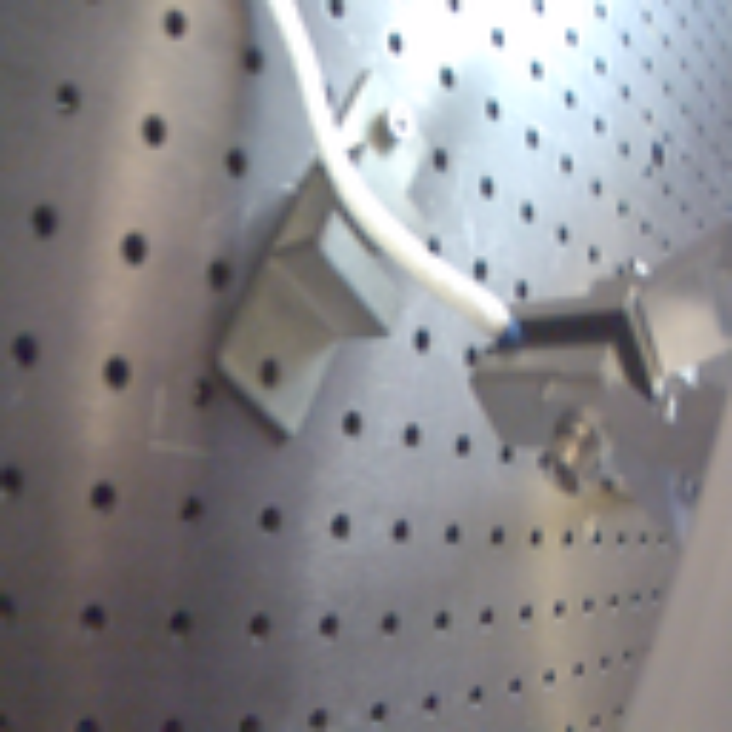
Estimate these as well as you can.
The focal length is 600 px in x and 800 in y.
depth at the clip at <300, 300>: 17 cm
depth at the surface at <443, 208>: 20 cm
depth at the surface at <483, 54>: 21 cm
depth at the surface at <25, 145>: 12 cm
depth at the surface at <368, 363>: 18 cm
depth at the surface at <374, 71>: 18 cm
